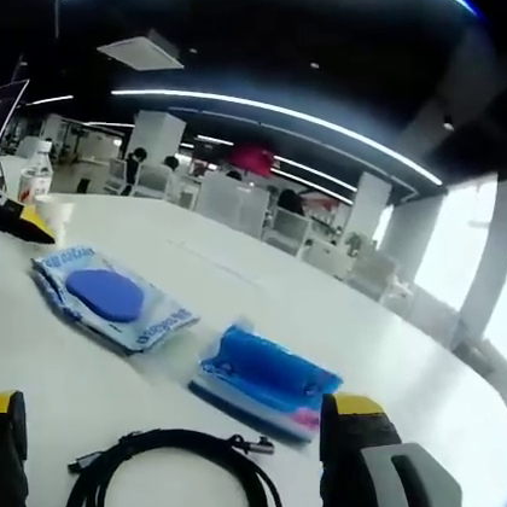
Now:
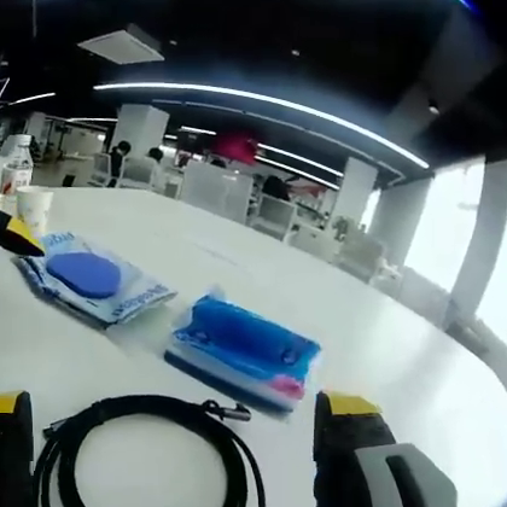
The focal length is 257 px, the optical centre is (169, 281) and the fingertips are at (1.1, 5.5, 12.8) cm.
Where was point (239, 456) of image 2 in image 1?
[262, 489]
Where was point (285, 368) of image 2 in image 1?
[307, 401]
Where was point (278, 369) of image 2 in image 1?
[300, 402]
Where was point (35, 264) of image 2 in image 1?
[54, 282]
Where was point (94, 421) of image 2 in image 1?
[123, 456]
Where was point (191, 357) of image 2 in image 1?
[216, 389]
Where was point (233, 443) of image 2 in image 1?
[257, 476]
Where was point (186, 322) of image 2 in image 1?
[213, 354]
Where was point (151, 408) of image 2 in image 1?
[176, 442]
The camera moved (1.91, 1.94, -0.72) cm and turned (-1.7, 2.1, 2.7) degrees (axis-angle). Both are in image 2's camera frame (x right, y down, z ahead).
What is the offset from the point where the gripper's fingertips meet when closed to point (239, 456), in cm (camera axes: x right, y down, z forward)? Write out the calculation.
In image 1: (262, 489)
Lens distortion: too large to triangulate
Estimated depth: about 14.6 cm
Right of the camera: about 5.0 cm
Down from the camera: about 12.4 cm
Offset = (right, down, depth) - fingertips = (5.0, 12.4, 14.6) - (1.1, 5.5, 12.8) = (3.9, 6.9, 1.8) cm
Between the fingers? no
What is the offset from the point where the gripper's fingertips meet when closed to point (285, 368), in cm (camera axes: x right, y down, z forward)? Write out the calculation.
In image 1: (307, 401)
Lens distortion: too large to triangulate
Estimated depth: about 20.9 cm
Right of the camera: about 10.6 cm
Down from the camera: about 8.0 cm
Offset = (right, down, depth) - fingertips = (10.6, 8.0, 20.9) - (1.1, 5.5, 12.8) = (9.5, 2.5, 8.1) cm
Between the fingers? no
